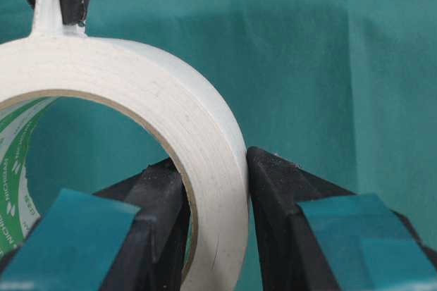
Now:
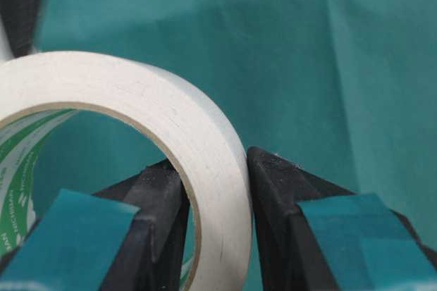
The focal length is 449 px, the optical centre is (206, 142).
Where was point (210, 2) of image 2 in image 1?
[233, 6]
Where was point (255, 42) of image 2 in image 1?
[274, 52]
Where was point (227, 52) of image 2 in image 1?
[245, 58]
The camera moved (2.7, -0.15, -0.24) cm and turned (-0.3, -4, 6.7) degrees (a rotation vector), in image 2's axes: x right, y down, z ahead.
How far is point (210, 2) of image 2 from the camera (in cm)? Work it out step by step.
Same point in image 1: (233, 6)
Lens distortion: small
Without the rotation = (233, 6) rotated by (0.3, 4, -6.7) degrees = (248, -1)
Disparity in x = 248 − 210 = 38 px
Pixels from centre = 248 − 206 = 42 px
Depth = (focal length × move right − pixels from centre × move ahead) ÷ disparity = (449 × 2.7 − 42 × (-0.24)) ÷ 38 = (1212.3 − (-10.08)) ÷ 38 = 1222.38 ÷ 38 = 32.2 cm
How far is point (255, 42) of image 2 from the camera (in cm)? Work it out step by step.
Same point in image 1: (274, 52)
Lens distortion: small
Without the rotation = (274, 52) rotated by (0.3, 4, -6.7) degrees = (295, 39)
Disparity in x = 295 − 255 = 40 px
Pixels from centre = 295 − 206 = 89 px
Depth = (focal length × move right − pixels from centre × move ahead) ÷ disparity = (449 × 2.7 − 89 × (-0.24)) ÷ 40 = (1212.3 − (-21.36)) ÷ 40 = 1233.66 ÷ 40 = 30.8 cm
